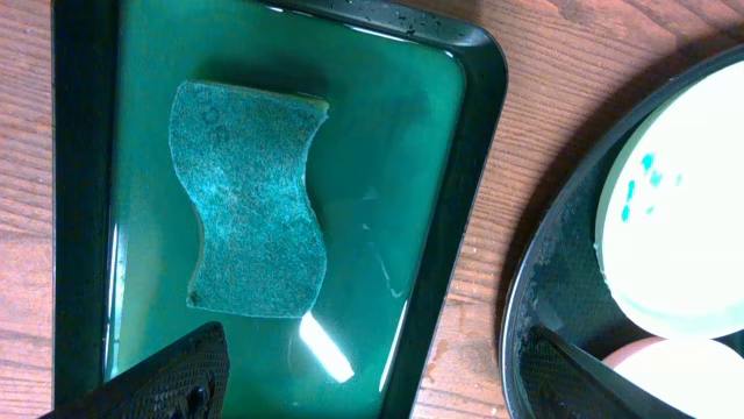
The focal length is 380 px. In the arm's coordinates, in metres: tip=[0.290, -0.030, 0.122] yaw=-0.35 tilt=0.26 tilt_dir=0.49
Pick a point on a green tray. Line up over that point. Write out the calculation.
Green tray: pixel (395, 151)
Where the gripper would land: (335, 211)
Offset right in the image: about 0.035 m
Offset up in the image: about 0.033 m
Image right, in the arm's axes = (cos(yaw), sin(yaw)) = (cos(-0.35), sin(-0.35)) = (0.939, -0.343)
Image up, in the arm's axes = (-sin(yaw), cos(yaw)) = (0.343, 0.939)
Move = offset right * image right + offset up * image up = 0.035 * (0.939, -0.343) + 0.033 * (0.343, 0.939) = (0.044, 0.019) m
Goal = tip + move = (0.290, -0.030) + (0.044, 0.019) = (0.334, -0.011) m
Length of the move = sqrt(0.044^2 + 0.019^2) = 0.048 m
Lined up to begin with (within 0.02 m)? 0.048 >= 0.02, so no
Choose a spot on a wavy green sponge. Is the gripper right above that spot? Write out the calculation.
Wavy green sponge: pixel (248, 204)
Where the gripper would land: (335, 211)
Offset right in the image: about -0.044 m
Offset up in the image: about 0.012 m
Image right, in the arm's axes = (cos(yaw), sin(yaw)) = (cos(-0.35), sin(-0.35)) = (0.939, -0.343)
Image up, in the arm's axes = (-sin(yaw), cos(yaw)) = (0.343, 0.939)
Move = offset right * image right + offset up * image up = -0.044 * (0.939, -0.343) + 0.012 * (0.343, 0.939) = (-0.037, 0.026) m
Goal = tip + move = (0.290, -0.030) + (-0.037, 0.026) = (0.253, -0.004) m
Length of the move = sqrt((-0.037)^2 + 0.026^2) = 0.045 m
Lined up (within 0.02 m)? 0.045 >= 0.02, so no
